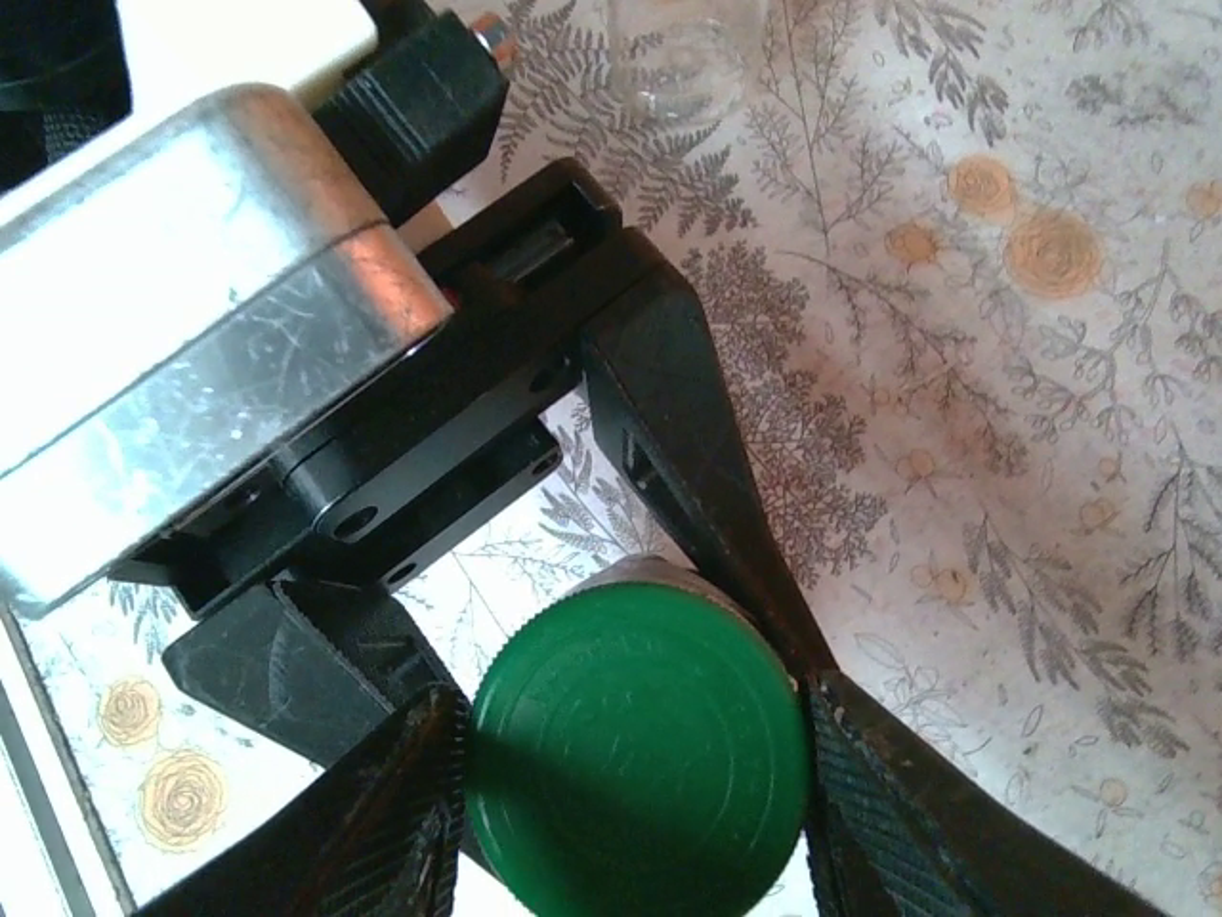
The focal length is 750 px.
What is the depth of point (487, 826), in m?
0.09
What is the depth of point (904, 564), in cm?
28.1
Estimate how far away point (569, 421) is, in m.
0.30
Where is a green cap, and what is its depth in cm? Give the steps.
Location: (634, 746)
Edge pixels: (468, 748), (808, 748)
Size in the image = 808 − 468 = 340 px
Real size ≈ 4.0 cm
Depth = focal length × real size / size in the image = 750 × 4.0 / 340 = 8.8 cm
